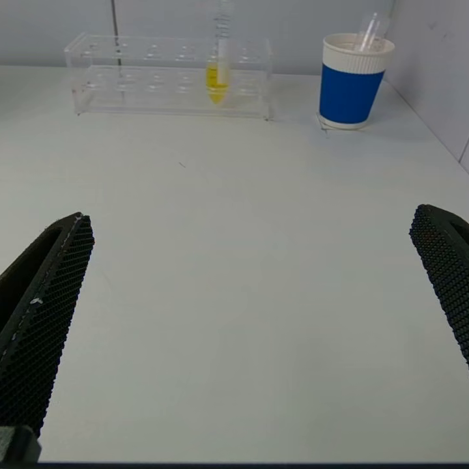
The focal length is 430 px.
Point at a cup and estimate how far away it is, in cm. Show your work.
Pixel: (354, 67)
Edge pixels: (352, 129), (359, 35)
Size in the image = sqrt((359 - 352)^2 + (129 - 35)^2) = 94 px
True size ≈ 10.8 cm
Depth = focal length * true size / size in the image = 430 * 10.8 / 94 = 49.4 cm
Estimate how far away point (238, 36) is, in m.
0.64
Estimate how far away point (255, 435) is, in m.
0.22
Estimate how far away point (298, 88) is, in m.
0.60
